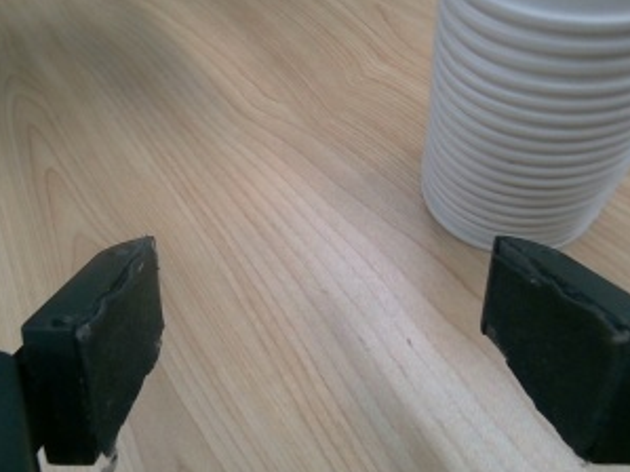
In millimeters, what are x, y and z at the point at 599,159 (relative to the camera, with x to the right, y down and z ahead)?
(87, -24, 146)

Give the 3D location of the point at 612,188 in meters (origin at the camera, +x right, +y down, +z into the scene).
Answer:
(0.106, -0.017, 0.170)

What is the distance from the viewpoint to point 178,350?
7.24 inches

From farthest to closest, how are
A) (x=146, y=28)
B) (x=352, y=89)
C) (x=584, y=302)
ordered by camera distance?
(x=146, y=28) → (x=352, y=89) → (x=584, y=302)

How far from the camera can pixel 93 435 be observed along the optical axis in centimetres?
6.5

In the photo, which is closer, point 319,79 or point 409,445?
point 409,445

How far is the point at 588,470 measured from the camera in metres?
0.145

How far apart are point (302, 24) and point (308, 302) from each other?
0.195 meters

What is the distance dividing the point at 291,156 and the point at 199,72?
100 millimetres

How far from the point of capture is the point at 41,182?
0.821 ft

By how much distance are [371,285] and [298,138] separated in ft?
0.308

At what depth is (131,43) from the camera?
1.029 feet

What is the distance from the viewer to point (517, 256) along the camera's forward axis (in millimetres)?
89

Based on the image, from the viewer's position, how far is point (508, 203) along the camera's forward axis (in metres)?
0.163

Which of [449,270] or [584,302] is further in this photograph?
[449,270]

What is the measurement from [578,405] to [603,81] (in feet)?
0.282

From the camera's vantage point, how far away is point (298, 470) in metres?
0.155

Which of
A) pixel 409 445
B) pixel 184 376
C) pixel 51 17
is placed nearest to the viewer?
pixel 409 445

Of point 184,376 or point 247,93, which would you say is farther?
point 247,93

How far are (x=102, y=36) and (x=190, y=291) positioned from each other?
0.234m

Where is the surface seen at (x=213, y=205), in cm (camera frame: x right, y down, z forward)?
(-5.0, -1.5, 22.3)

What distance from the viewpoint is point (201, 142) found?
24.9 centimetres

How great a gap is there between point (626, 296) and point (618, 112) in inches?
3.08
